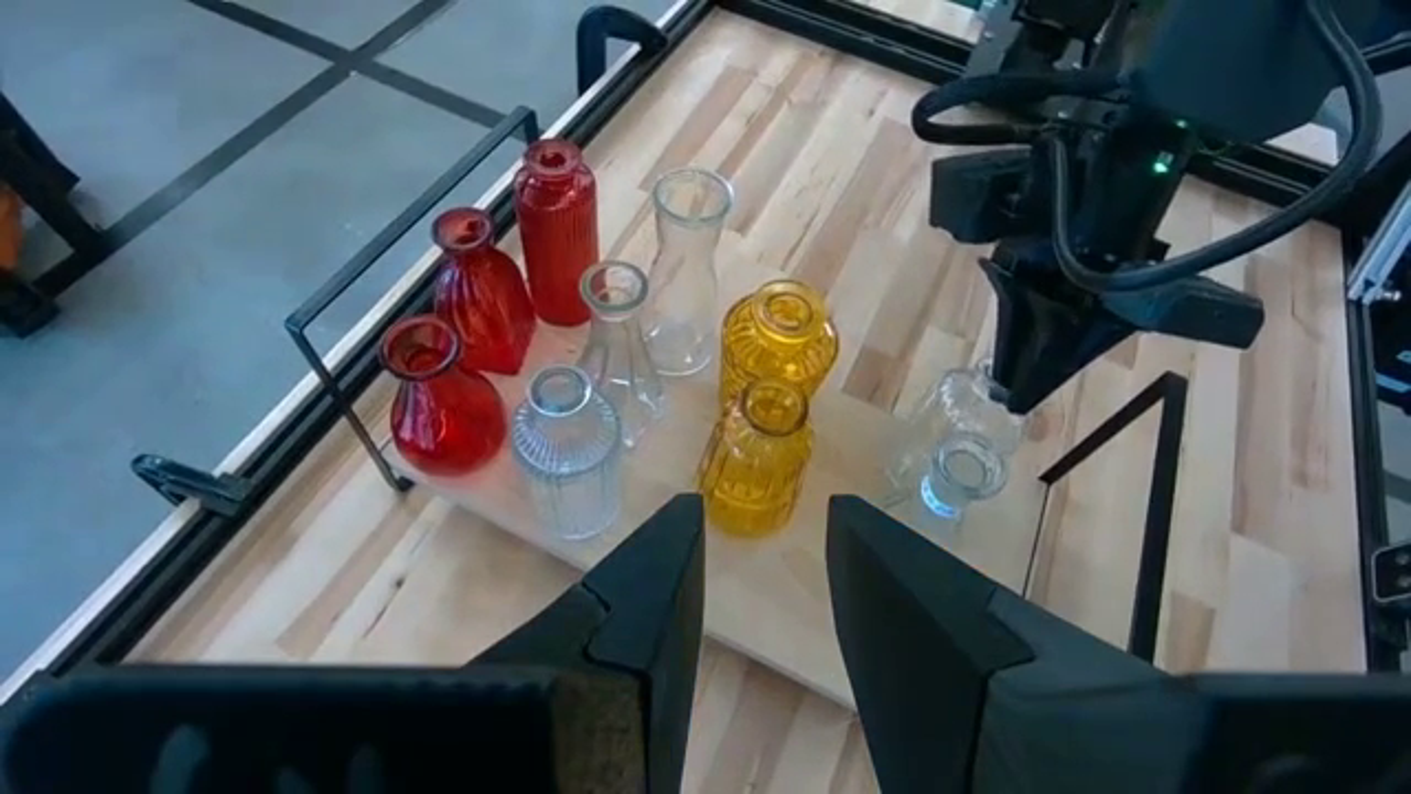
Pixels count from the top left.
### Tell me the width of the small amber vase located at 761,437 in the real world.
57 millimetres

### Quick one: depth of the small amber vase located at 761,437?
373 millimetres

